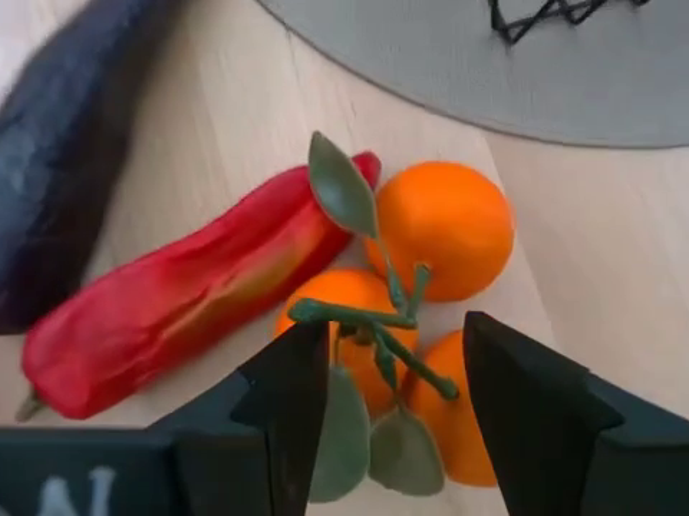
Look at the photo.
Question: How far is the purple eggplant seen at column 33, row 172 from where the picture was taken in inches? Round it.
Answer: Looks like 5 in.

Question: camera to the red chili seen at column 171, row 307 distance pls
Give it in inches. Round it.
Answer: 5 in from the camera.

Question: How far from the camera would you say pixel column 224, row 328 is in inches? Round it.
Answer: Around 6 in.

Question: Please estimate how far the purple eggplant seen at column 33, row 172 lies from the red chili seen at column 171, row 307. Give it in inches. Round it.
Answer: About 2 in apart.

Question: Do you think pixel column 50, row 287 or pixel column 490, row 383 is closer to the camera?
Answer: Going with pixel column 490, row 383.

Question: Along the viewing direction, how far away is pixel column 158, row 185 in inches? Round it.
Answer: Approximately 7 in.

